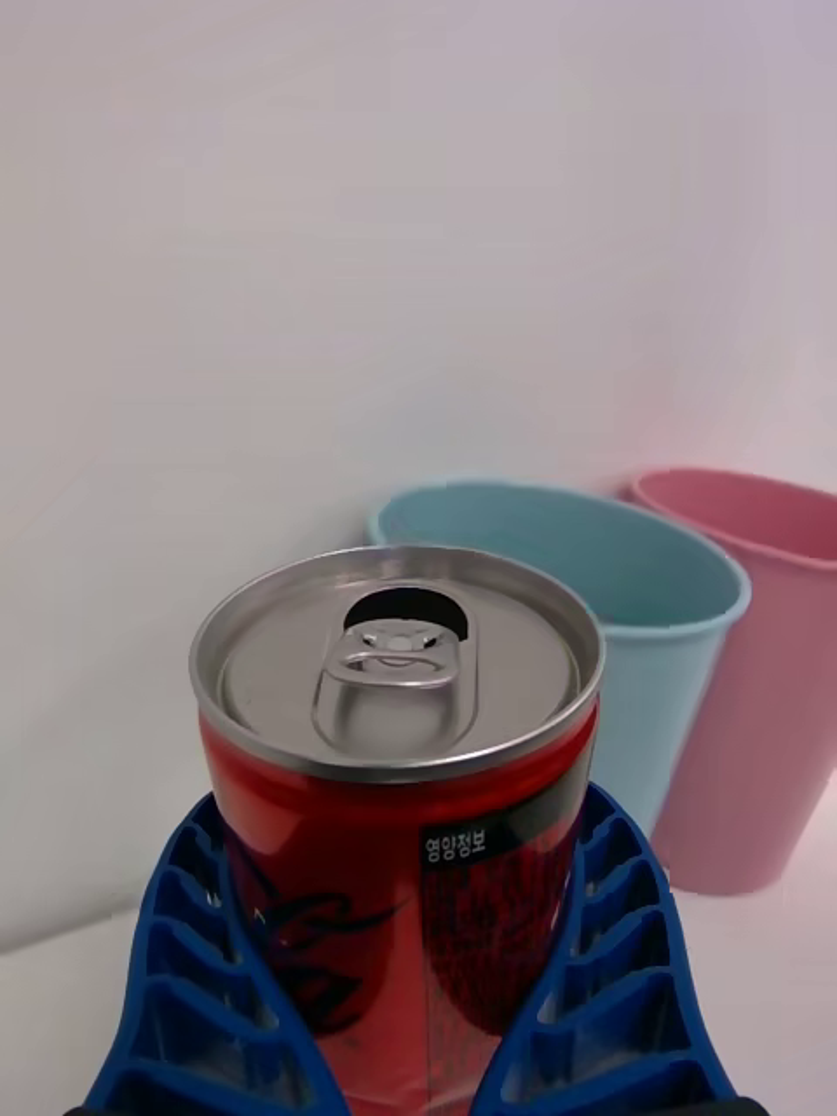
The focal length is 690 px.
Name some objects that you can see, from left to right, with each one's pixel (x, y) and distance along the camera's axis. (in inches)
1. light blue bin: [665, 598]; 13.5 in
2. pink bin: [759, 755]; 14.5 in

